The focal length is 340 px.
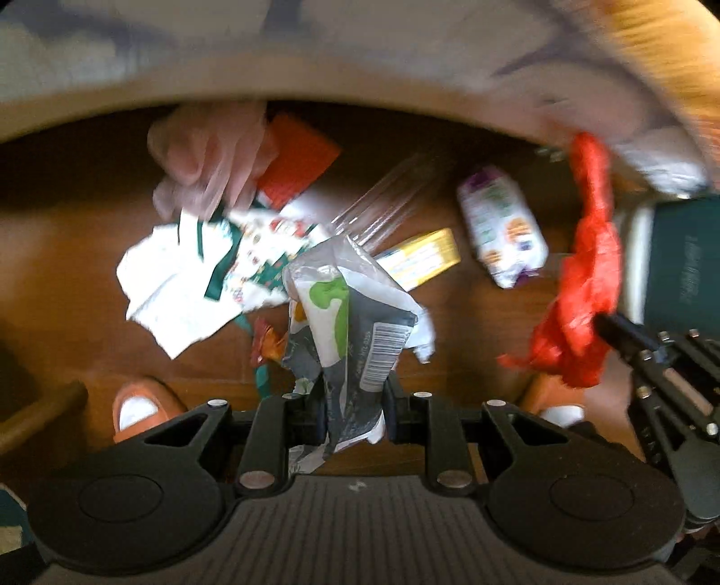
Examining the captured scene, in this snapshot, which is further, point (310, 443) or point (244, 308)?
point (244, 308)

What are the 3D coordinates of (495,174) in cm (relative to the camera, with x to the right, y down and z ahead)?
(17.6, -16.1, 38.2)

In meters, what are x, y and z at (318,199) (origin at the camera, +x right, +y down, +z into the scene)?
(-0.044, -0.117, 0.372)

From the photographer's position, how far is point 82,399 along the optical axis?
338 mm

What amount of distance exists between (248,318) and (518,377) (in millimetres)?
413

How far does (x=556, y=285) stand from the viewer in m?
0.48

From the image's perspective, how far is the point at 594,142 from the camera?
0.17 metres

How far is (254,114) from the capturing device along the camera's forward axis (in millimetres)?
259

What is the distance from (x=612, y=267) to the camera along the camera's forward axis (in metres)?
0.18

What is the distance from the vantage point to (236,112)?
249 mm

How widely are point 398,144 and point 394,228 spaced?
0.11m

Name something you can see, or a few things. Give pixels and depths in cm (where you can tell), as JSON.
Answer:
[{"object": "brown wooden floor", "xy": [67, 225]}, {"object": "small orange candy wrapper", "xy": [265, 344], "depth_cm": 38.3}, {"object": "barcode", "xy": [385, 356], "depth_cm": 12.3}, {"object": "pale pink crumpled glove-like wad", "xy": [210, 156], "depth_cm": 26.0}]

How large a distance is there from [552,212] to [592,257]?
1.122ft

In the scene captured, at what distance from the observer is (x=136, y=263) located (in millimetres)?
333

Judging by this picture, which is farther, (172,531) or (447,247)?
(447,247)

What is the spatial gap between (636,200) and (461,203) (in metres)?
0.26

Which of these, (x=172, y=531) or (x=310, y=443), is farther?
(x=310, y=443)

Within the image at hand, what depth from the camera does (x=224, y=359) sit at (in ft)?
1.25
